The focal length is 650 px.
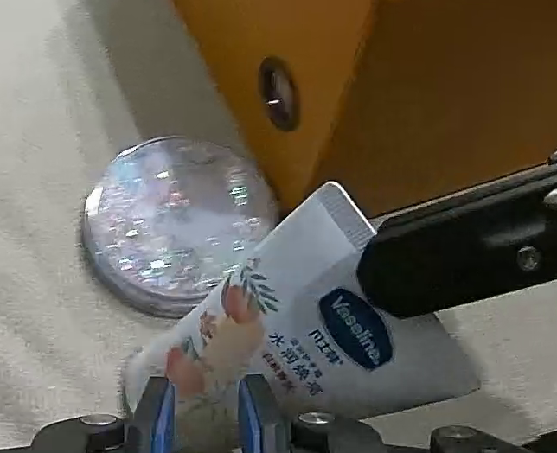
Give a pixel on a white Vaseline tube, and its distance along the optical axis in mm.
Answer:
(276, 317), 148 mm

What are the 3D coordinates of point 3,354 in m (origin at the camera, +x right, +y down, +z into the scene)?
(-0.095, 0.044, 0.206)

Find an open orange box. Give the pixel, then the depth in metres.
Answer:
(423,92), 0.193 metres

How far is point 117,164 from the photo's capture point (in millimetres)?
246

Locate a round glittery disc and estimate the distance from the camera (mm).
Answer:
(175, 224), 237 mm

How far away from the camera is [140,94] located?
274mm

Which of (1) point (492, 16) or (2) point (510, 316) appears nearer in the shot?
(1) point (492, 16)

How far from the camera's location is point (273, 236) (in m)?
0.15

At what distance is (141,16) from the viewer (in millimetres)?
300

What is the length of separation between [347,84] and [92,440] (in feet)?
0.40

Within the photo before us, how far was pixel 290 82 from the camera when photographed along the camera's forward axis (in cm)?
21.1

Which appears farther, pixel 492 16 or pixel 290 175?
pixel 290 175

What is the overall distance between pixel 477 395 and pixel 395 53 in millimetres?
128

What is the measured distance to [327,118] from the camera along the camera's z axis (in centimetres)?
19.4

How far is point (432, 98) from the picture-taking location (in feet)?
0.65

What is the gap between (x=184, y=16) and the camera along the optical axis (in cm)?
29.4

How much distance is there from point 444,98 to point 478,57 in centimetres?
1.8

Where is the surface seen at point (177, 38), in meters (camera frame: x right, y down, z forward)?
(-0.046, -0.089, 0.295)

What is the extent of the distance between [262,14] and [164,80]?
3.14 inches

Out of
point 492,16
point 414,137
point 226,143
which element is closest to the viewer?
point 492,16
